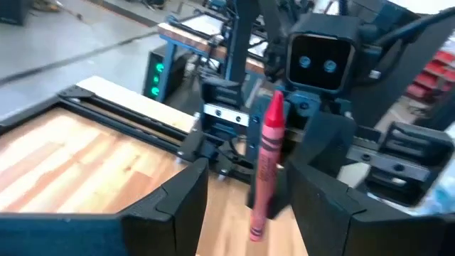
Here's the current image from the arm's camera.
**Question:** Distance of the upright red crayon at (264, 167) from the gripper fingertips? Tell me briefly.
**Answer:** The upright red crayon at (264, 167) is located 0.8 cm from the end effector's fingertips.

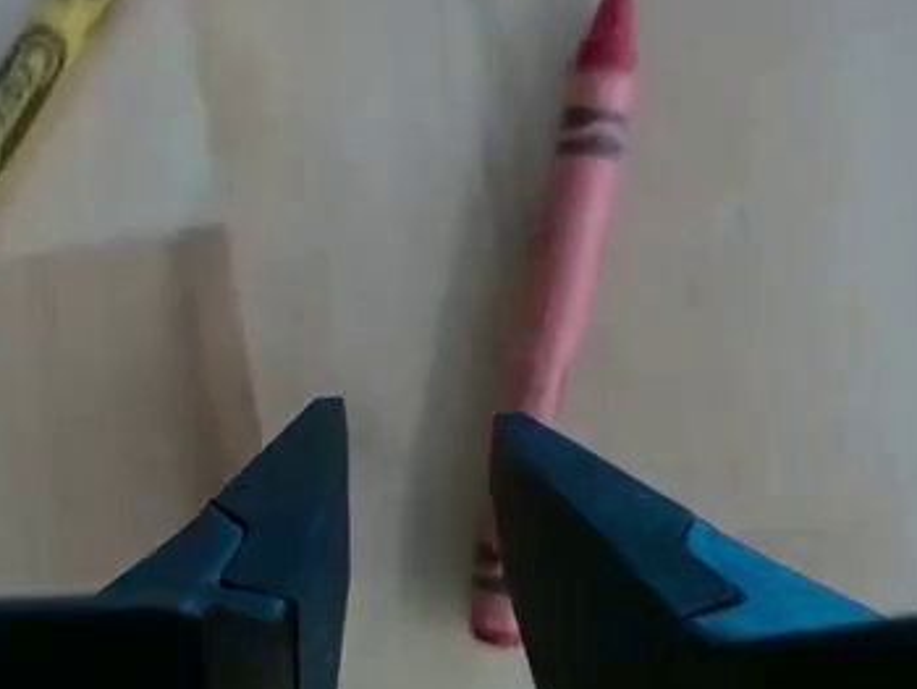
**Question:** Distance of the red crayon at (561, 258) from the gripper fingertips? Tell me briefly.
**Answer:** The red crayon at (561, 258) is located 3.1 cm from the end effector's fingertips.

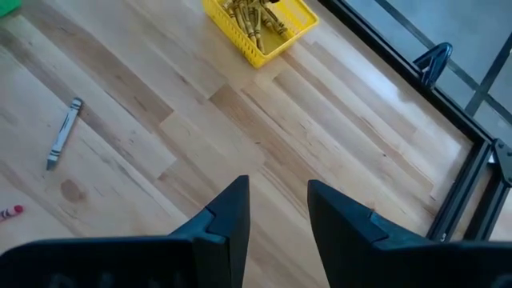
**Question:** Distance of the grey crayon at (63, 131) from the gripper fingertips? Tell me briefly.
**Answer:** The grey crayon at (63, 131) is located 32.6 cm from the end effector's fingertips.

